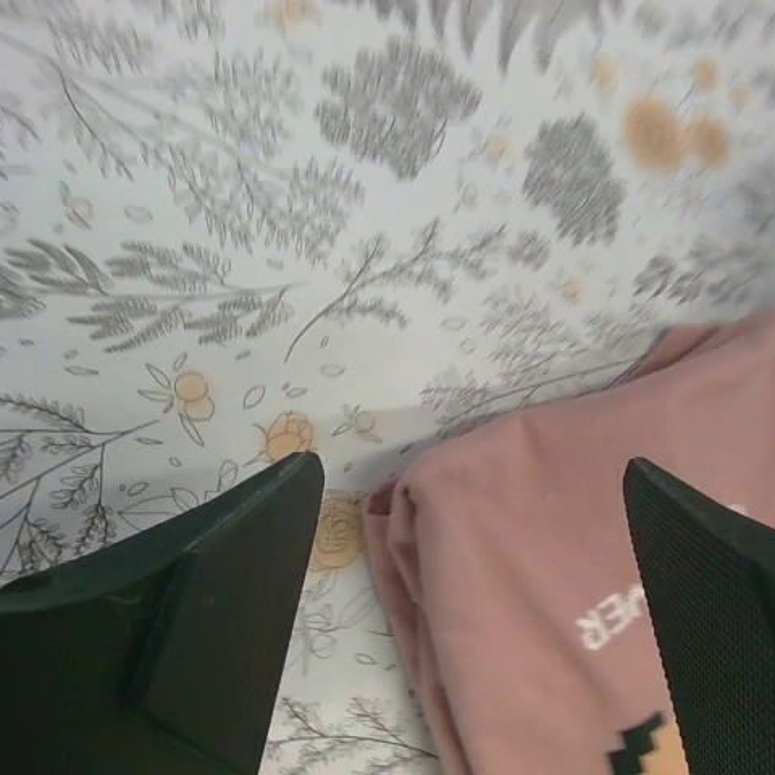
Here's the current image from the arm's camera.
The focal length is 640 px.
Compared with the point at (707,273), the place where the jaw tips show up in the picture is lower.
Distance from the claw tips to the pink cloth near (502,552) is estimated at 0.100m.
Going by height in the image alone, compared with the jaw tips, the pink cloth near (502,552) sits lower.
